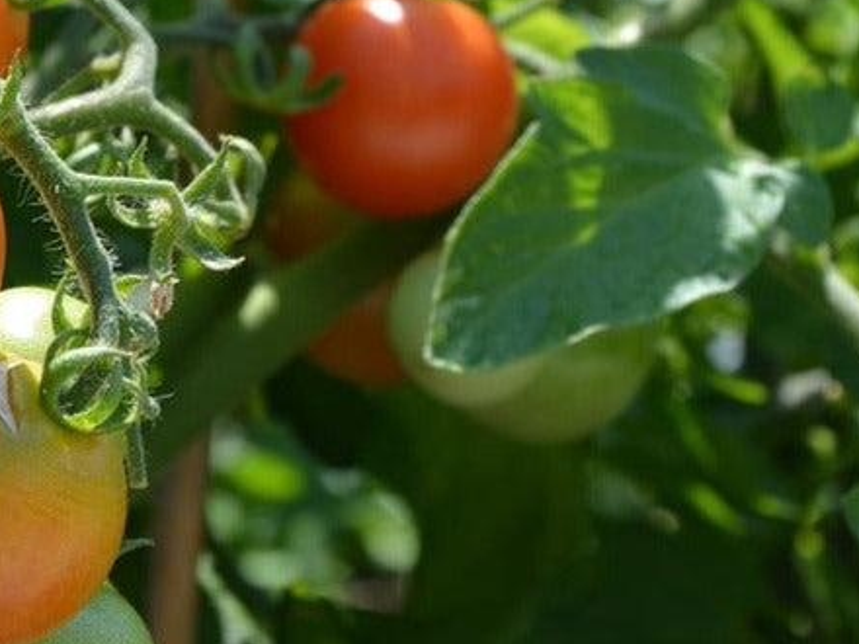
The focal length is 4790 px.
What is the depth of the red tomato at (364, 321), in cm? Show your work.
Edge pixels: (292, 173), (375, 388)
Real span ≈ 4.1 cm
Apparent span = √((375 - 292)² + (388 - 173)²) = 230 px
Distance = focal length · real span / apparent span = 4790 · 4.1 / 230 = 85.4 cm
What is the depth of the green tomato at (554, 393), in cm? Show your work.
Edge pixels: (514, 441), (655, 330)
Real span ≈ 3.1 cm
Apparent span = √((655 - 514)² + (441 - 330)²) = 179 px
Distance = focal length · real span / apparent span = 4790 · 3.1 / 179 = 83.0 cm
